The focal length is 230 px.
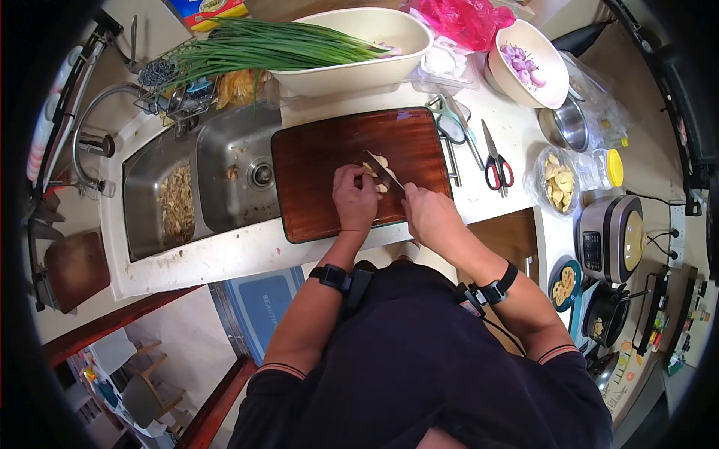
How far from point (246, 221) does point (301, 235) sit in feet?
0.97

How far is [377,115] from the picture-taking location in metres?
0.47

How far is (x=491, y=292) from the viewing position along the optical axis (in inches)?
12.18

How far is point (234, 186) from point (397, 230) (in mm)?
530

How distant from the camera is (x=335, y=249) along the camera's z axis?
395mm

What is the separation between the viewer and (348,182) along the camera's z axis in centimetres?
40.5

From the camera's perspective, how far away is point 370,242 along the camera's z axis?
506 millimetres

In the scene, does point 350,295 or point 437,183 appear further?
point 437,183

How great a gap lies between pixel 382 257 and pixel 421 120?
0.88 metres

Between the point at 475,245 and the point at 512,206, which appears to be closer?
the point at 475,245

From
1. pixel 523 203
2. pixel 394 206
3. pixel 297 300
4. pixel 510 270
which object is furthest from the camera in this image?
pixel 523 203

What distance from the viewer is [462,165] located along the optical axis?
506 millimetres

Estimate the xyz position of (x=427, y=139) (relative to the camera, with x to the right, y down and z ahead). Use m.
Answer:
(0.122, -0.198, 0.480)

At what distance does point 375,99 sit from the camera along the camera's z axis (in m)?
0.48

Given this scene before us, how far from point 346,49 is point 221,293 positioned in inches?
60.80

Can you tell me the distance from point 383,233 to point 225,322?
1.43m

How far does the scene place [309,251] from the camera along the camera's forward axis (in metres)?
0.49

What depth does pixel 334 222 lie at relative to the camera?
1.541 ft

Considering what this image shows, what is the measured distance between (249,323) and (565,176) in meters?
1.73

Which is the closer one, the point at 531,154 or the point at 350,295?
the point at 350,295

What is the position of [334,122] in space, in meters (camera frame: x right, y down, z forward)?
(-0.084, -0.232, 0.464)

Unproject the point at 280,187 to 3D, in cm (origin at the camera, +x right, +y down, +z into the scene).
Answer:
(-19.7, -8.7, 46.3)

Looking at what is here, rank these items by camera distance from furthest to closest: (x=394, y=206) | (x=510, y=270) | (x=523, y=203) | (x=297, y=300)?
(x=523, y=203), (x=394, y=206), (x=297, y=300), (x=510, y=270)
